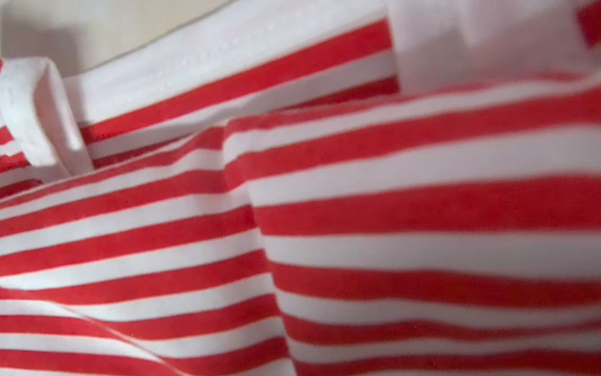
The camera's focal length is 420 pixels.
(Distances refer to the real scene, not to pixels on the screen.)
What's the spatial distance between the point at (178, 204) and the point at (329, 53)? About 1.7 inches
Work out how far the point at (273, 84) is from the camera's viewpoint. About 3.5 inches
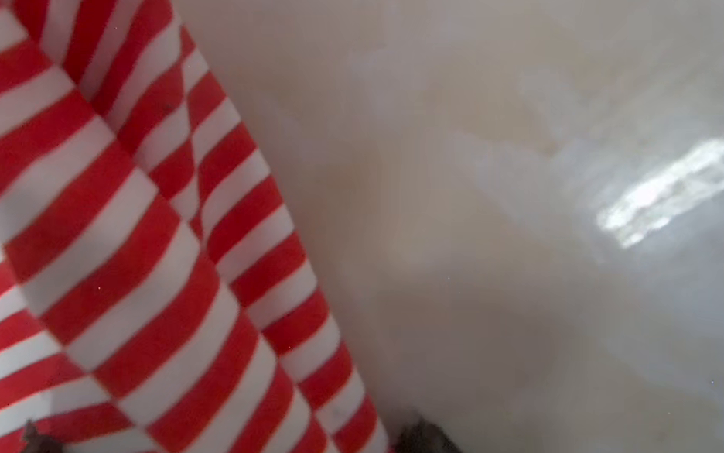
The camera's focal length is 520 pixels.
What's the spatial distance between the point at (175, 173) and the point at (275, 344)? About 1.2 inches
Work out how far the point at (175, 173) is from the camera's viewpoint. About 3.0 inches
